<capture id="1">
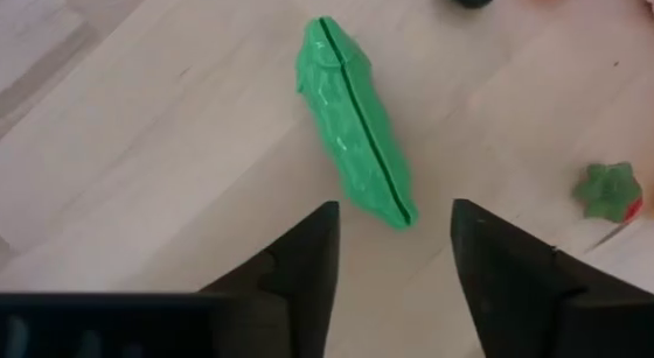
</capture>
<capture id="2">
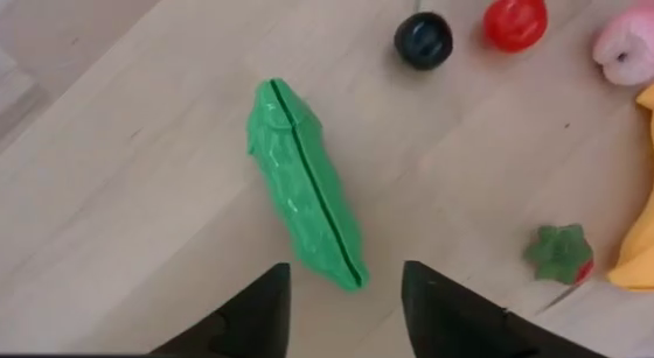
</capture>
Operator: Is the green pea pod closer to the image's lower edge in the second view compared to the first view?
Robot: yes
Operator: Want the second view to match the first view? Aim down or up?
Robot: down
